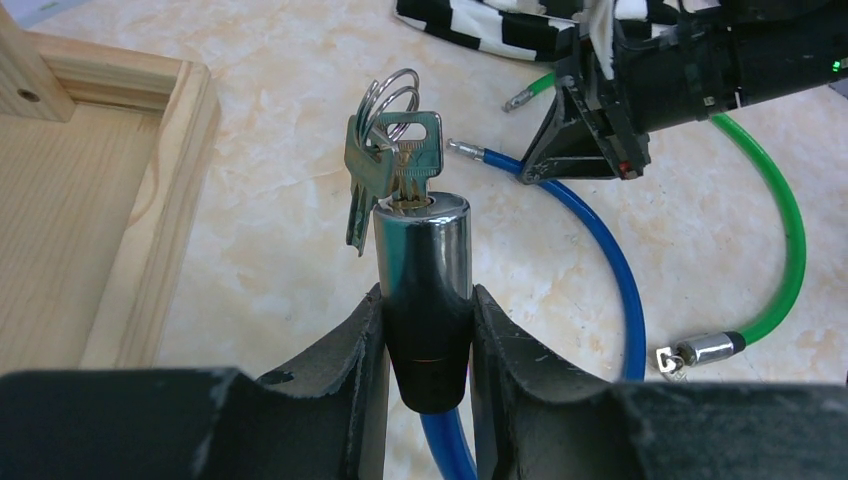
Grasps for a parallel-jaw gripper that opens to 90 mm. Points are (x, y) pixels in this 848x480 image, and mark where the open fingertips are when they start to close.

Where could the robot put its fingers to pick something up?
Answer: [[685, 325], [705, 381]]

